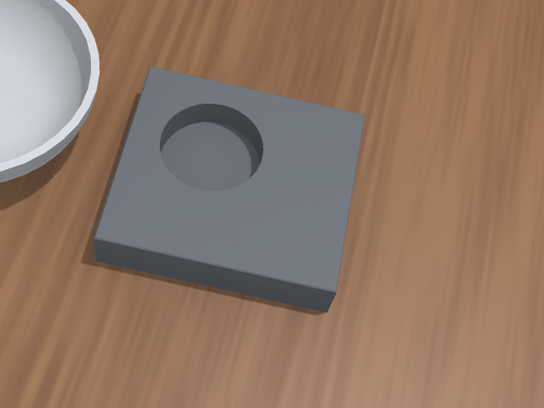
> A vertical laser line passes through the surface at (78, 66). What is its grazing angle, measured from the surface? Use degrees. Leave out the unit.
30
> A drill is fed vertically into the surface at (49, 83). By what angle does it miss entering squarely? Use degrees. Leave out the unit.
30
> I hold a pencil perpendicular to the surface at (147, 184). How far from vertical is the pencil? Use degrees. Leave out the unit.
0
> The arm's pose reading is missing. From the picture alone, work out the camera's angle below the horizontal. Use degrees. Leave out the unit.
60
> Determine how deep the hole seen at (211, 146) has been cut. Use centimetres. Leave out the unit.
1.2
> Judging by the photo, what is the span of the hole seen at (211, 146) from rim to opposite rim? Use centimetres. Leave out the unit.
3.8
